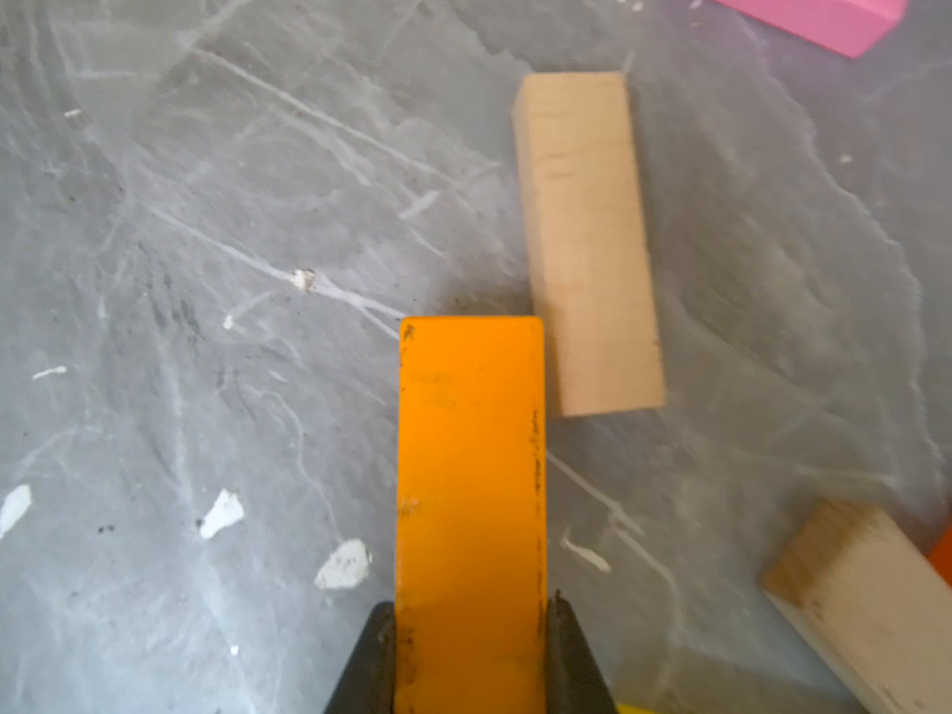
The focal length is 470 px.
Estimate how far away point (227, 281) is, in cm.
11.2
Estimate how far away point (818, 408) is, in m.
0.12
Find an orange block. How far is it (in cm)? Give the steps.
Location: (472, 361)
Endpoints: (397, 547), (545, 548)
Size in the image = √((545 − 397)² + (548 − 547)²) = 148 px
True size ≈ 2.6 cm
Depth = focal length × true size ÷ size in the image = 470 × 2.6 ÷ 148 = 8.3 cm
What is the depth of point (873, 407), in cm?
12.7
